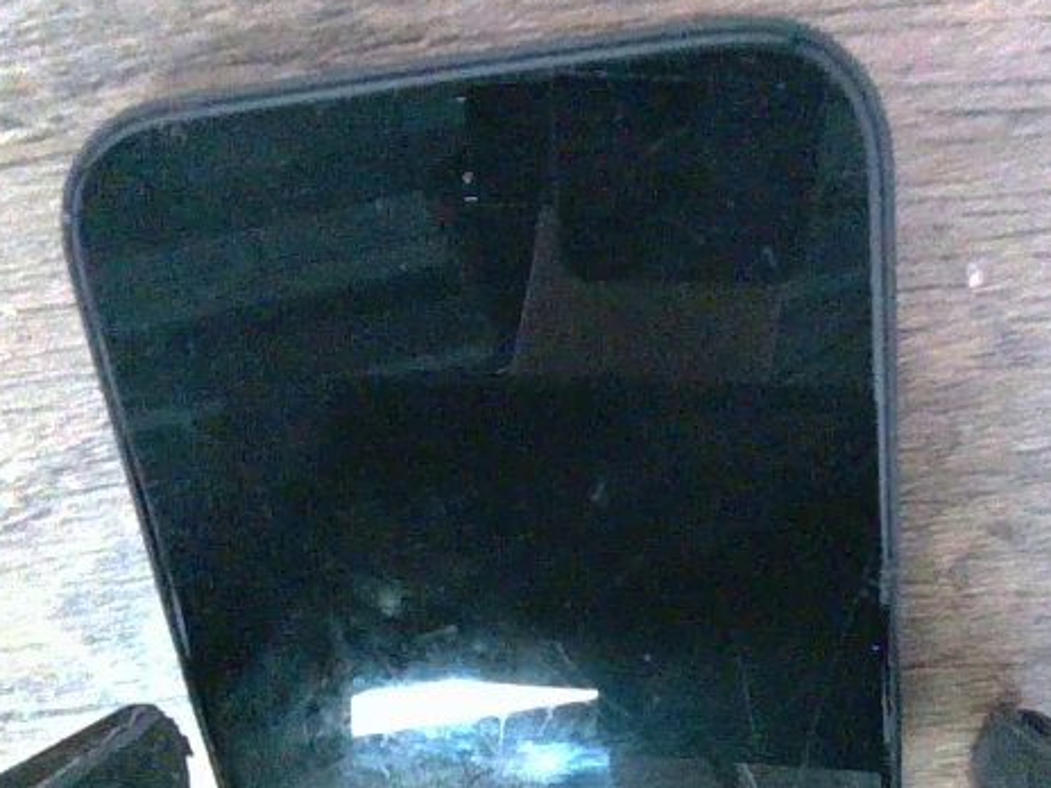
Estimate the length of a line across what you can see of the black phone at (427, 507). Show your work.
Actual size ≈ 7.2 cm
Edge pixels: (140, 511), (894, 502)
Size in pixels = √((894 − 140)² + (511 − 502)²) = 754 px
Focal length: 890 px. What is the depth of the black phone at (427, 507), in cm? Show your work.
Distance = focal length × actual size / size in pixels = 890 × 7.2 / 754 = 8.5 cm
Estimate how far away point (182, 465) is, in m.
0.084
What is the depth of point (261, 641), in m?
0.088
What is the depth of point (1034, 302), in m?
0.080
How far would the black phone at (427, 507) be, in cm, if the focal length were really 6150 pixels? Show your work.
Distance = focal length × actual size / size in pixels = 6150 × 7.2 / 754 = 58.7 cm
